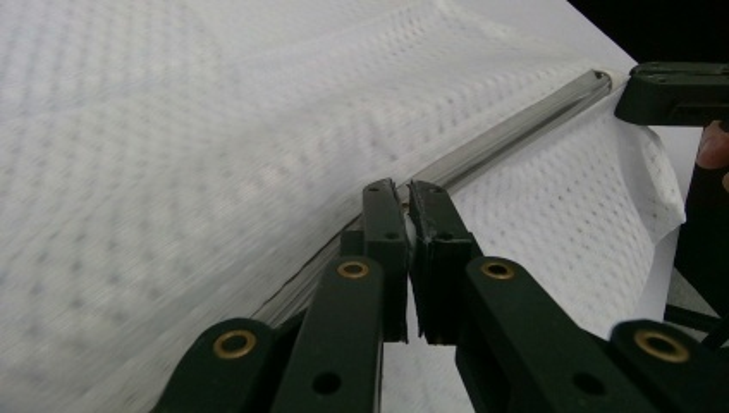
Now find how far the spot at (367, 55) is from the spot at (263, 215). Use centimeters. About 12.7 centimeters
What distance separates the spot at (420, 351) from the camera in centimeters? About 11.8 centimeters
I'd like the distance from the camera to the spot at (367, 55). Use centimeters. About 19.9 centimeters
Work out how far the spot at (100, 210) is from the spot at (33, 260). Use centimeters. About 2.0 centimeters
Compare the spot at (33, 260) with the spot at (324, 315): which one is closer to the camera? The spot at (324, 315)
